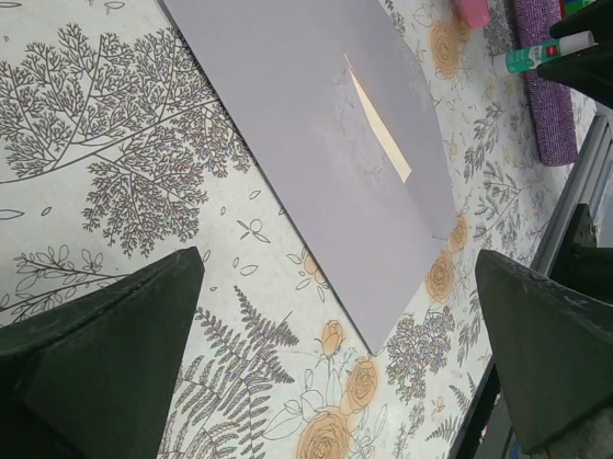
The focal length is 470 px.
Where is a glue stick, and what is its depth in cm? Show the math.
Position in the image: (519, 61)
Endpoints: (494, 68), (593, 39)
Size in the image = √((593 − 494)² + (68 − 39)²) = 103 px
Real size ≈ 8.4 cm
Depth = focal length × real size ÷ size in the image = 470 × 8.4 ÷ 103 = 38.3 cm
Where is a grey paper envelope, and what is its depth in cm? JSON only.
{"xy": [280, 18], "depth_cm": 24.1}
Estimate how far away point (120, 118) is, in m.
0.180
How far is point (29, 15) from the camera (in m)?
0.159
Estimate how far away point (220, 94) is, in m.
0.211
